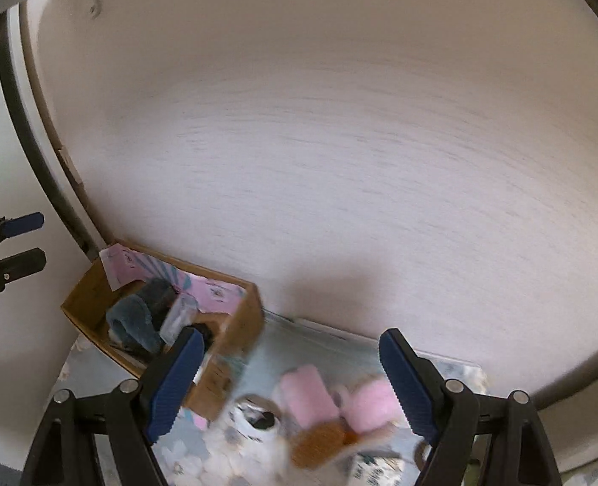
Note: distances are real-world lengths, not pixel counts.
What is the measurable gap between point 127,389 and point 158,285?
35.3 centimetres

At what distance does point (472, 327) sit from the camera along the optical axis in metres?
0.20

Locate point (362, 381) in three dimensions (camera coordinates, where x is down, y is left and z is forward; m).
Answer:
(0.174, -0.082, 0.289)

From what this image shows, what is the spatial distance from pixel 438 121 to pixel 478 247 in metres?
0.09

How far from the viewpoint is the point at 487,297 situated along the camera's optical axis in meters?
0.17

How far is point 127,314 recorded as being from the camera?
30.8 cm

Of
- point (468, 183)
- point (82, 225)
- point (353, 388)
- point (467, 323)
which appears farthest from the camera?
point (82, 225)

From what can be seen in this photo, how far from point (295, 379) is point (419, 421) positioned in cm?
24.7

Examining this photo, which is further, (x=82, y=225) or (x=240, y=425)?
(x=82, y=225)

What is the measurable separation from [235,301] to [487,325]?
29.8 cm

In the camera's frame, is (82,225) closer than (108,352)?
No

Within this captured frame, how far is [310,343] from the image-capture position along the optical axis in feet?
1.11

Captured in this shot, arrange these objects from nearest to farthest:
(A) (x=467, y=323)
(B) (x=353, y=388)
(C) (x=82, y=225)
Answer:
(A) (x=467, y=323) → (B) (x=353, y=388) → (C) (x=82, y=225)

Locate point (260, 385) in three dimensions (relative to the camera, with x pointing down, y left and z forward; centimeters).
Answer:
(18.4, 4.9, 30.0)

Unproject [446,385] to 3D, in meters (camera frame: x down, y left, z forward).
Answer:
(0.044, -0.047, 0.063)

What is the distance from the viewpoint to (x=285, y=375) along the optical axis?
0.971 ft

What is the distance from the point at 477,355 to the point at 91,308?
0.61 meters

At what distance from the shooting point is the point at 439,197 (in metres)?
0.14

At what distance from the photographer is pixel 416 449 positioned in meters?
0.22

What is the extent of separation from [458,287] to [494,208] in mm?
80

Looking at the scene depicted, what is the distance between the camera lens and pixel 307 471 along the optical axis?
8.39 inches

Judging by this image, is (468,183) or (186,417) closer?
(468,183)

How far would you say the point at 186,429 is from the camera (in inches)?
9.97
